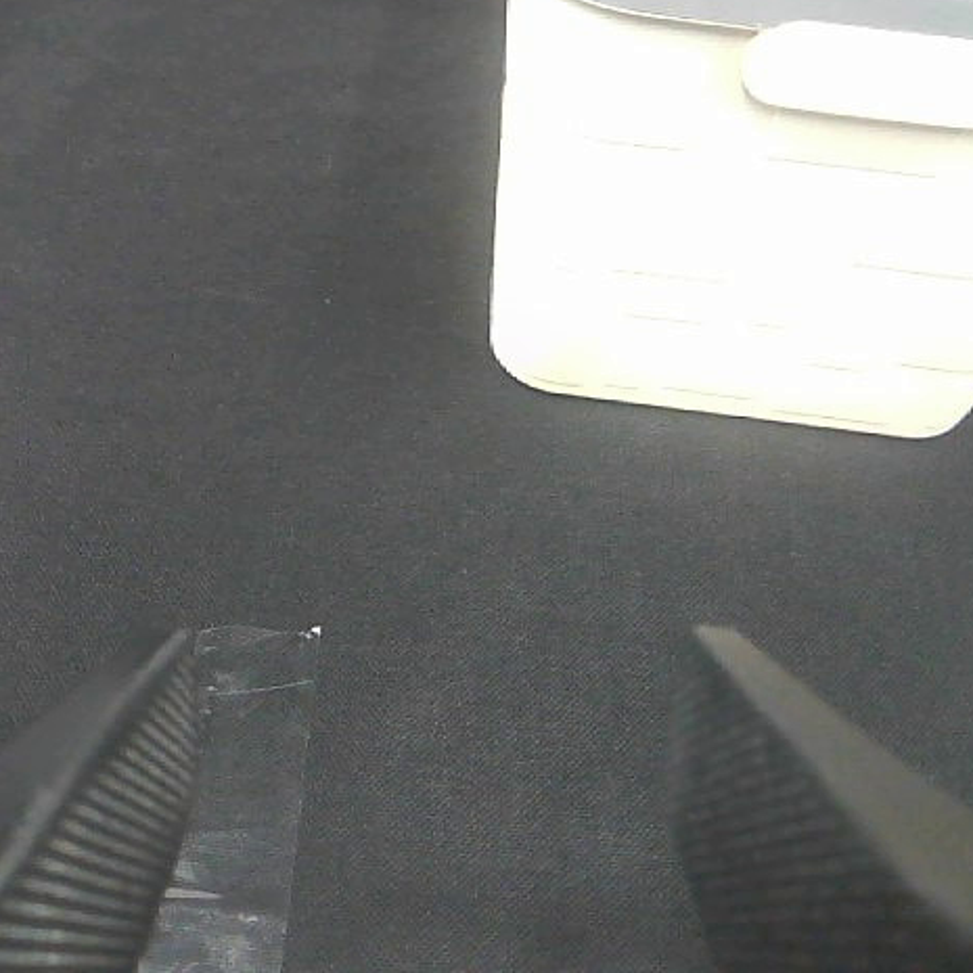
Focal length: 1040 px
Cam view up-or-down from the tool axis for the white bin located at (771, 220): up
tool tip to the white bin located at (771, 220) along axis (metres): 0.271
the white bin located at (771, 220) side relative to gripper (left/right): right
